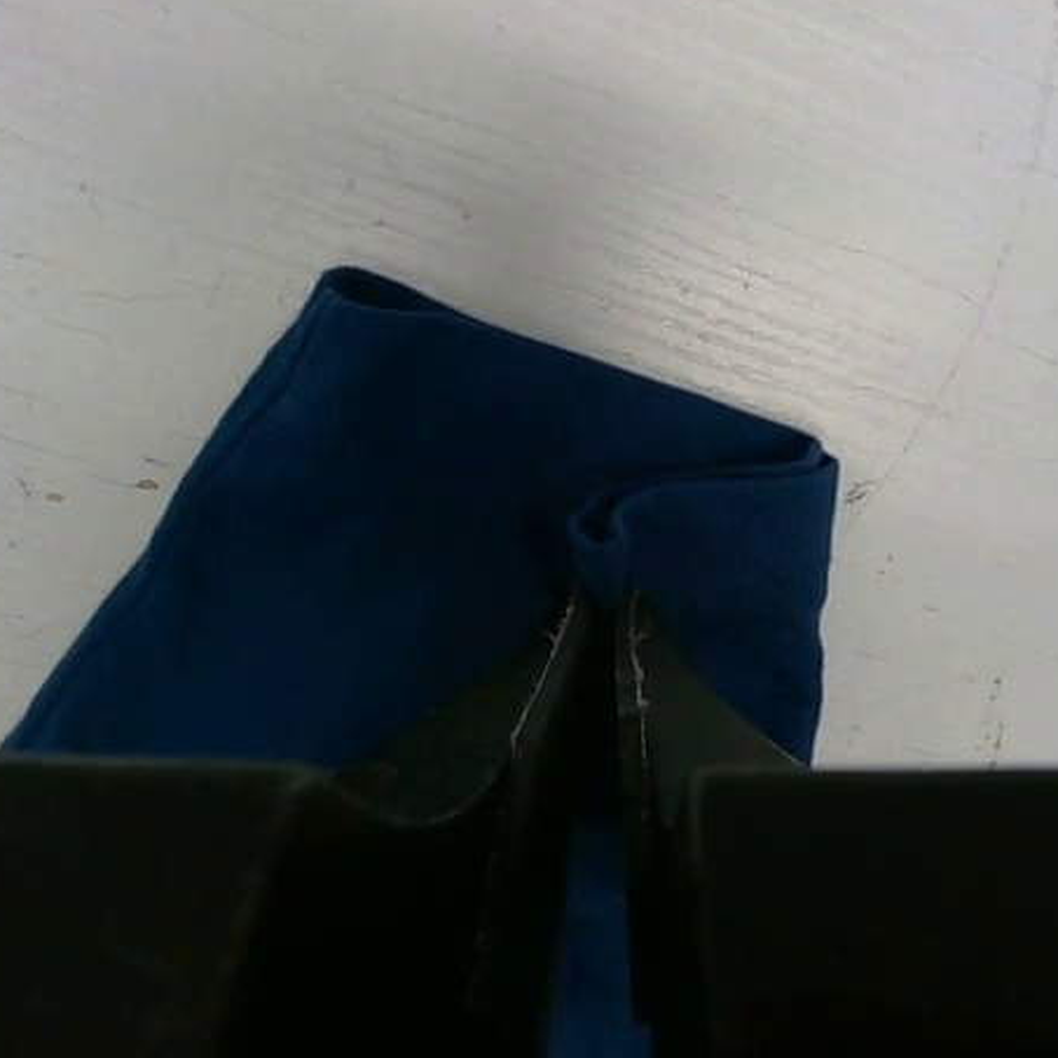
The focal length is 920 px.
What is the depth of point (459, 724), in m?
0.091
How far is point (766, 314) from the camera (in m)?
0.159
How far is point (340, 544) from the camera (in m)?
0.157
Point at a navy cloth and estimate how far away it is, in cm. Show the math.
Pixel: (403, 495)
Edges: (170, 509), (827, 543)
Size in pixels = √((827 - 170)² + (543 - 509)²) = 658 px
Actual size ≈ 11.3 cm
Depth = focal length · actual size / size in pixels = 920 · 11.3 / 658 = 15.8 cm
